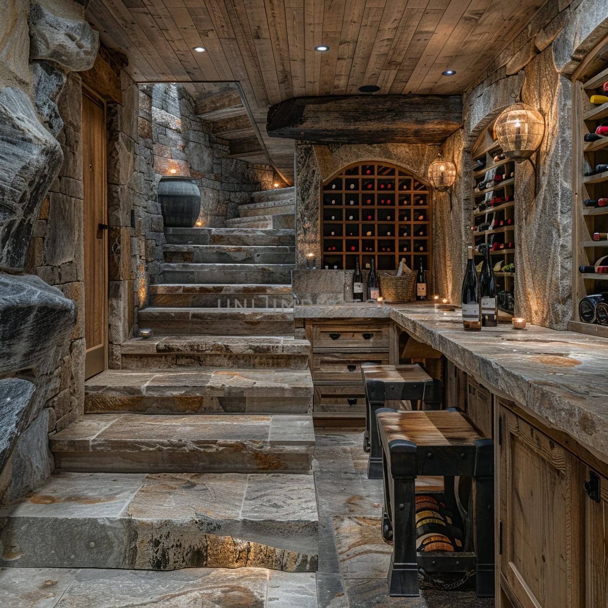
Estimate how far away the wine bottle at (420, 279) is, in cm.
514.1
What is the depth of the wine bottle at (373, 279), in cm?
518.0
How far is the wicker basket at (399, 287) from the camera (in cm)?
494.9
